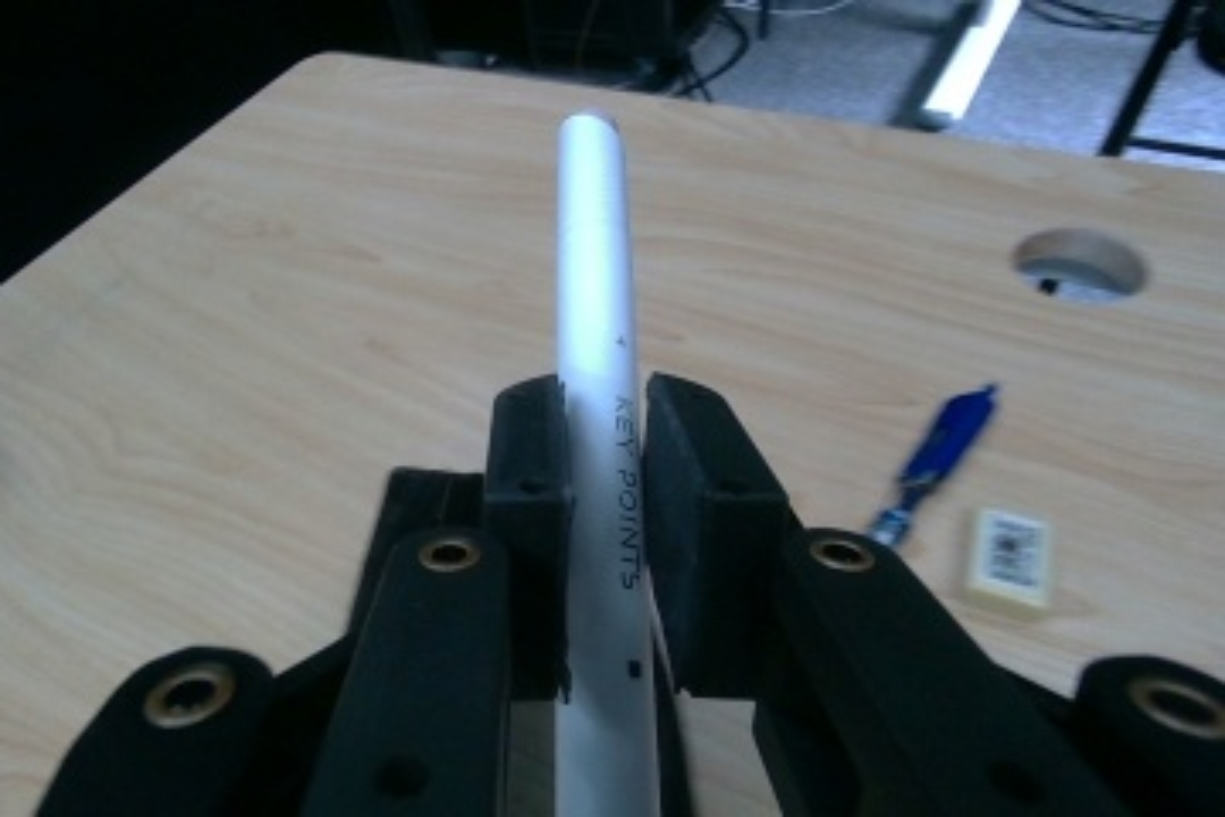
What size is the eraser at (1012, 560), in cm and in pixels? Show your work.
Real span ≈ 3.2 cm
Opposite edges: (1005, 611), (1020, 516)
Span in pixels = √((1020 − 1005)² + (611 − 516)²) = 96 px
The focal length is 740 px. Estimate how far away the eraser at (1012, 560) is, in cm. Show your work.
Distance from the camera = focal length × real span ÷ span in pixels = 740 × 3.2 ÷ 96 = 24.7 cm
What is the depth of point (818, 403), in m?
0.299
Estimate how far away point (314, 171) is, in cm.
48.5
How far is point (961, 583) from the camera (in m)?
0.243
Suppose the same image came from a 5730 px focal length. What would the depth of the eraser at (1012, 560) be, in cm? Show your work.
Distance from the camera = focal length × real span ÷ span in pixels = 5730 × 3.2 ÷ 96 = 191.0 cm
